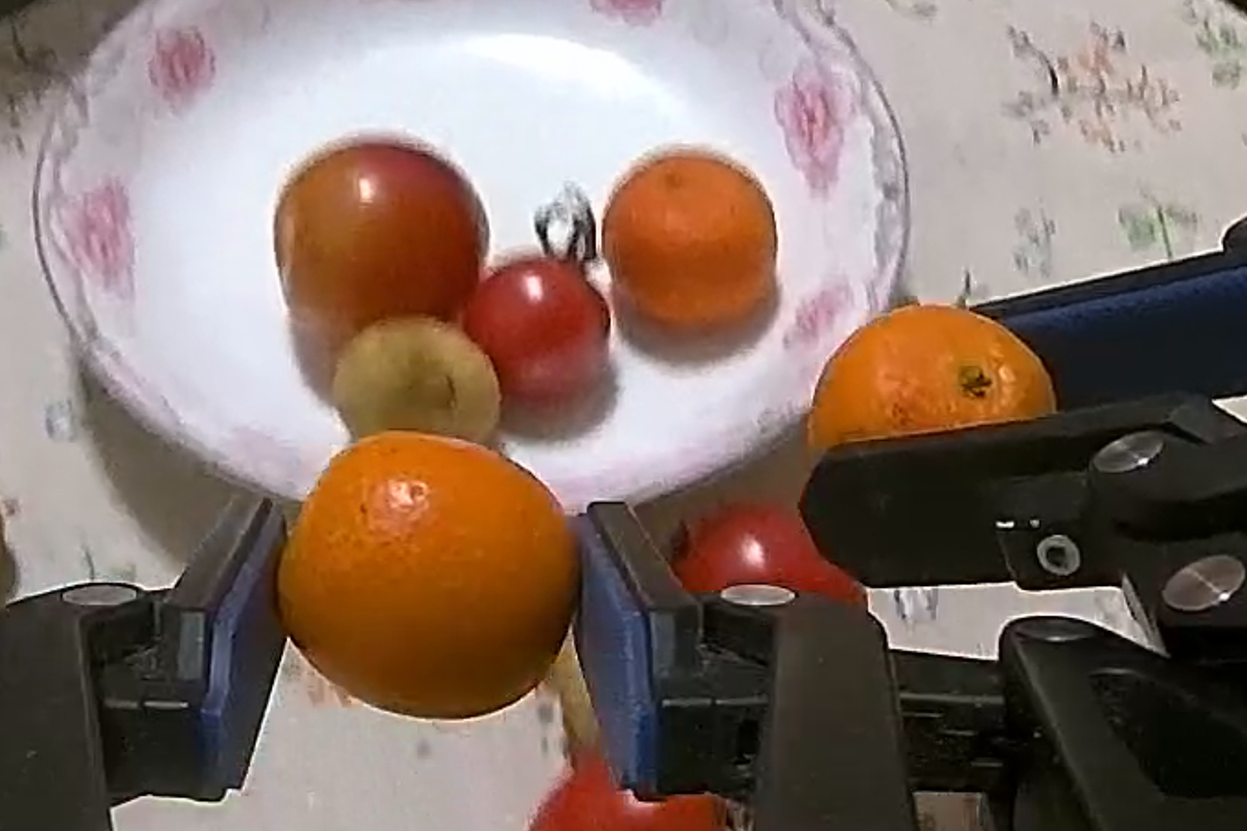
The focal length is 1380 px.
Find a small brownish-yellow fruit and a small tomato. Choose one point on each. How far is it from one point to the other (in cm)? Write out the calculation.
Small brownish-yellow fruit: at (416, 381), depth: about 24.2 cm
Small tomato: at (541, 330), depth: about 25.6 cm
Offset in the image plane: about 2.4 cm
Depth offset = 25.6 - 24.2 = 1.4 cm
Distance = sqrt(offset in the image plane^2 + depth offset^2) = sqrt(2.4^2 + 1.4^2) = 2.8 cm
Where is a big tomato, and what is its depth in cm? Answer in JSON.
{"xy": [385, 234], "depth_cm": 25.7}
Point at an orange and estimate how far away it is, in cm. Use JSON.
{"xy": [431, 574], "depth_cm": 13.3}
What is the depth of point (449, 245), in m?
0.262
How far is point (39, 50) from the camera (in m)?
0.351
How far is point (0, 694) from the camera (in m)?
0.089
